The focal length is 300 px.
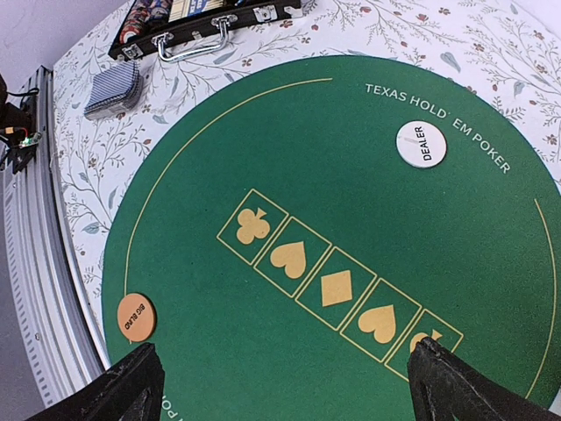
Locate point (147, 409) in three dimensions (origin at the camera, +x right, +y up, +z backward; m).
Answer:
(-0.046, -0.069, -0.080)

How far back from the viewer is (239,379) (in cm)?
22.3

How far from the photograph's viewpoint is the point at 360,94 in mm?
276

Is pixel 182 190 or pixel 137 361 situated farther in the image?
pixel 182 190

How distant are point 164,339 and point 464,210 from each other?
29.2 cm

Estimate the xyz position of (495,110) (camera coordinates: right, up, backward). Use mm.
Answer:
(218, 99, -239)

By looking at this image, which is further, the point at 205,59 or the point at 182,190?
the point at 205,59

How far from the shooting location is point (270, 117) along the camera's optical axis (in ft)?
0.952

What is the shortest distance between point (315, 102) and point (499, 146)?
0.620 feet

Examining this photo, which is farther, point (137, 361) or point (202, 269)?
point (202, 269)

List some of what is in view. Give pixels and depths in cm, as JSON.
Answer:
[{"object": "white dealer disc", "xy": [421, 144], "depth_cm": 24.5}, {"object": "green mat", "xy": [351, 219], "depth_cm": 24.3}, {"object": "orange disc", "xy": [137, 317], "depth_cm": 25.6}]

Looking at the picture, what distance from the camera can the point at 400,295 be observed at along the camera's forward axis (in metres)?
0.216

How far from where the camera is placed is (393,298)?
21.7 centimetres

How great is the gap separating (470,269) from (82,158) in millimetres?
468

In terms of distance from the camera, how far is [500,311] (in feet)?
0.624

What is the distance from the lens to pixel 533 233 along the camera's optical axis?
0.200 m

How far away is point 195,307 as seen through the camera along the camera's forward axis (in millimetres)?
250

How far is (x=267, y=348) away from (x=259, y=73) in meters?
0.281
